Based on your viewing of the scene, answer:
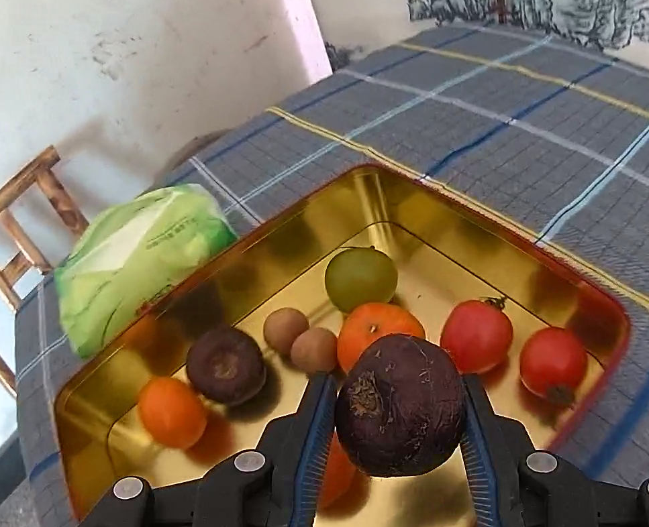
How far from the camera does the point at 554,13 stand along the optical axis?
0.471 meters

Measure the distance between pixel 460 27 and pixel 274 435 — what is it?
0.721m

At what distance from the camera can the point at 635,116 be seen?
0.302m

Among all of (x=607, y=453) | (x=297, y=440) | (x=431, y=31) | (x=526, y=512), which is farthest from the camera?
(x=431, y=31)

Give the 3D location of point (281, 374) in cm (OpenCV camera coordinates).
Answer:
(-2.6, 6.4, 23.6)

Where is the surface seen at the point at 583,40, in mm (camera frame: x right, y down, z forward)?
(371, -344, 462)

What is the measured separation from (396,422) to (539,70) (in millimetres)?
498

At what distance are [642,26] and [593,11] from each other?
78 mm

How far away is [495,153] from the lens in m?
0.316

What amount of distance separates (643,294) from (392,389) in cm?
17.3

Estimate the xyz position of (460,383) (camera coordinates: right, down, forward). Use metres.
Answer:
(0.035, 0.031, 0.100)

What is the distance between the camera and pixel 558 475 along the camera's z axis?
0.061m

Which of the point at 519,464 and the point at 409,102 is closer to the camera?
the point at 519,464

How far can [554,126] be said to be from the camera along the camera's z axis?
325 mm

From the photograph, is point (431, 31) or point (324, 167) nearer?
point (324, 167)

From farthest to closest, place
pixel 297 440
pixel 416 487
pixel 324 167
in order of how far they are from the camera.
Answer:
pixel 324 167 → pixel 416 487 → pixel 297 440

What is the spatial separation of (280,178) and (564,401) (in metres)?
0.321

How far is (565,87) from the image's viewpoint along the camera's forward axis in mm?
377

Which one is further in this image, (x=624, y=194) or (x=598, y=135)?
(x=598, y=135)

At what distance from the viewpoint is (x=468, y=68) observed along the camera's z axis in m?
0.465

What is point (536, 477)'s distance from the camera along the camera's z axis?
62mm

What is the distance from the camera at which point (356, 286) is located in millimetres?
234

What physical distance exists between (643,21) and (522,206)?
418 mm
